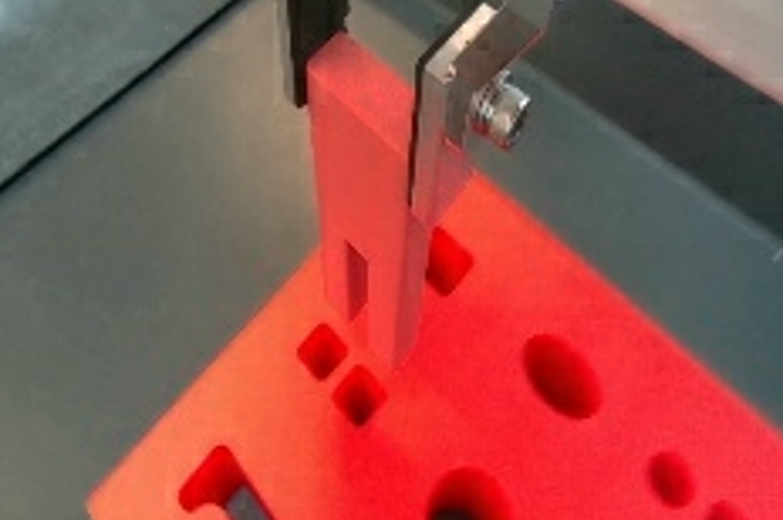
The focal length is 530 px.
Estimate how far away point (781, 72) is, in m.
0.063
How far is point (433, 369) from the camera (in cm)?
24.7
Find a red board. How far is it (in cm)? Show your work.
Pixel: (629, 508)
Endpoints: (160, 425), (764, 425)
Apparent span = 764 − 160 = 604 px
Real span ≈ 26.9 cm
Distance from the camera = focal length × real span ÷ apparent span = 530 × 26.9 ÷ 604 = 23.6 cm
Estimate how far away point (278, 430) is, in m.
0.237
